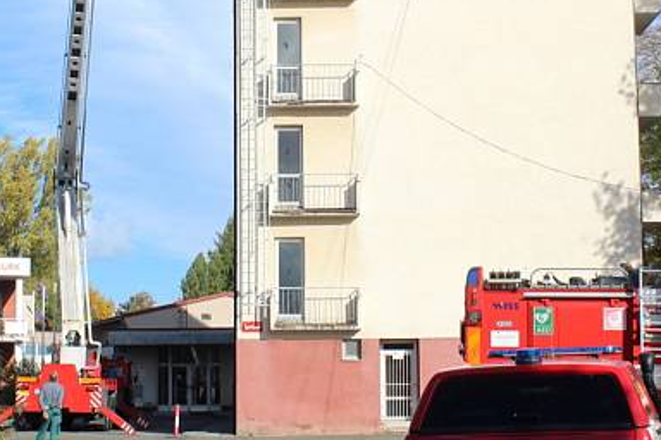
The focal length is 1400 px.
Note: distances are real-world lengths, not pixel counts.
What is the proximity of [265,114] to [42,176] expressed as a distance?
3843 cm

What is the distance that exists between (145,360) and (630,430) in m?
51.8

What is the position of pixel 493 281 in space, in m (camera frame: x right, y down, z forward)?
(2.16, 0.81, 18.81)

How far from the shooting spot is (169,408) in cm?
5887

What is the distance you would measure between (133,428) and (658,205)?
16949 mm

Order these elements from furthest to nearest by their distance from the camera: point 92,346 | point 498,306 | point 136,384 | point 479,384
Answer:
point 136,384
point 92,346
point 498,306
point 479,384

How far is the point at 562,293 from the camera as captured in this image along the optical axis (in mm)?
18983

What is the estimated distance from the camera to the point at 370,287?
134 feet

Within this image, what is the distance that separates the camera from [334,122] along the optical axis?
135 feet

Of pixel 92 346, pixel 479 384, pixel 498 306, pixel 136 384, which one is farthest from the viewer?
pixel 136 384

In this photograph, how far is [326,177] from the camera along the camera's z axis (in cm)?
4121

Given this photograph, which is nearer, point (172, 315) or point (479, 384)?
point (479, 384)

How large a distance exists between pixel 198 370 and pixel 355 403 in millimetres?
20358

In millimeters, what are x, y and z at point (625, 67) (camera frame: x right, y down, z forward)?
(8491, -4391, 40797)

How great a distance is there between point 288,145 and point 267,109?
1319 mm

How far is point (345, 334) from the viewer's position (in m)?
40.5

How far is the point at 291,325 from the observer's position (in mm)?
40410

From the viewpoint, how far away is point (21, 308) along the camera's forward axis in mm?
68833

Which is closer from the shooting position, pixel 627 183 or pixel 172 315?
pixel 627 183

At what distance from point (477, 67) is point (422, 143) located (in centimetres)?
272

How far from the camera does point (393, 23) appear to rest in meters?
41.4

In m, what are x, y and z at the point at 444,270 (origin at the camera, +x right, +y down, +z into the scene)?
(3.31, 1.47, 40.87)

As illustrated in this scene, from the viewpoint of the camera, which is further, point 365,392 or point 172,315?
point 172,315
